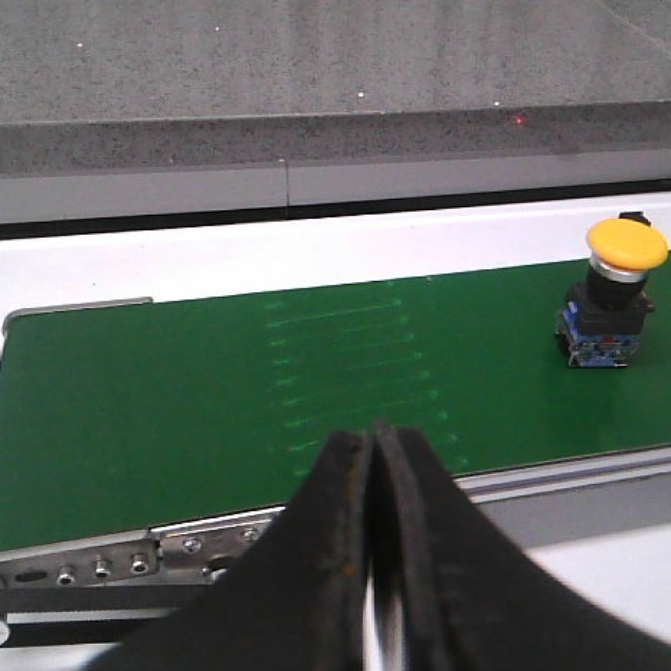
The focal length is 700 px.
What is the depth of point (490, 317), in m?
0.410
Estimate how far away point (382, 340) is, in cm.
39.1
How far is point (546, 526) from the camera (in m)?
0.372
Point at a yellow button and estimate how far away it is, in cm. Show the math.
Location: (631, 245)
Edges: (589, 244), (667, 244)
Apparent size = 667 − 589 = 78 px
Real size ≈ 3.5 cm
Depth = focal length × real size ÷ apparent size = 700 × 3.5 ÷ 78 = 31.4 cm
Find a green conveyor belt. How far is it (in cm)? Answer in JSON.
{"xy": [138, 416], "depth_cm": 34.2}
